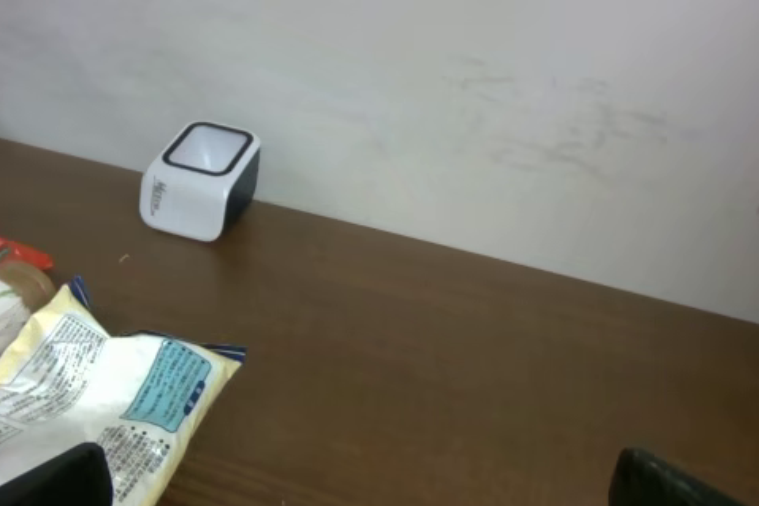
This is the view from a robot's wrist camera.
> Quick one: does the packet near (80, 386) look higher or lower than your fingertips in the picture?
higher
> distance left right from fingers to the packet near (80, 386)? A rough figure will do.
left: 157 millimetres
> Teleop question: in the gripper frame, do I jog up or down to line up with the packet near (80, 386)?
down
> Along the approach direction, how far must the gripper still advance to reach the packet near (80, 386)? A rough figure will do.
164 millimetres
